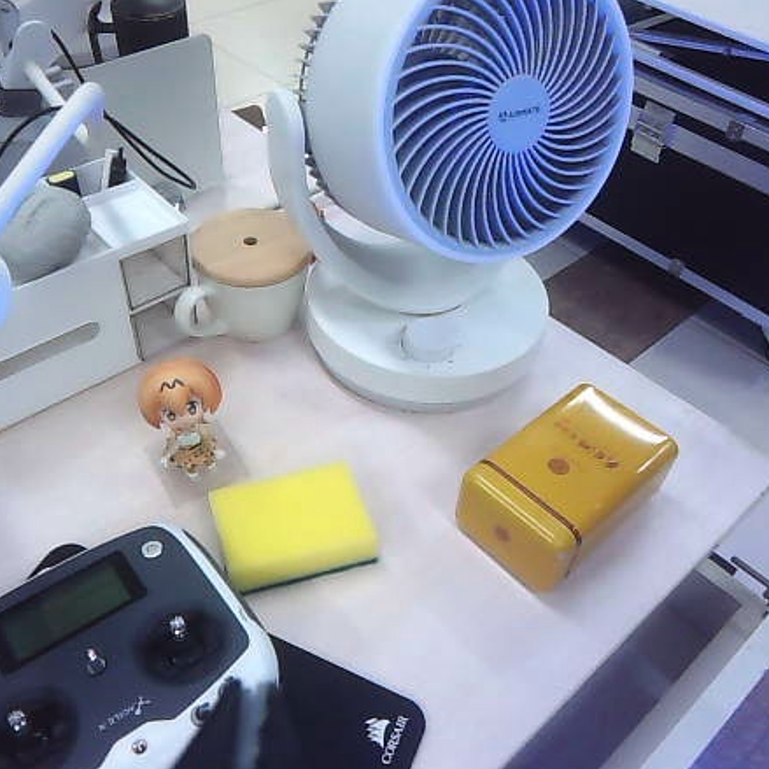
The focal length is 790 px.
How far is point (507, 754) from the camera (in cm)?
46.1
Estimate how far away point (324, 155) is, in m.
0.520
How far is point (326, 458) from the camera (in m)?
0.612
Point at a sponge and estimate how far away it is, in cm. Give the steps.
Location: (302, 524)
Edges: (222, 543), (365, 508)
Apparent span = √((365 − 222)² + (543 − 508)²) = 147 px
True span ≈ 9.8 cm
Distance = focal length × true span ÷ apparent span = 790 × 9.8 ÷ 147 = 52.7 cm
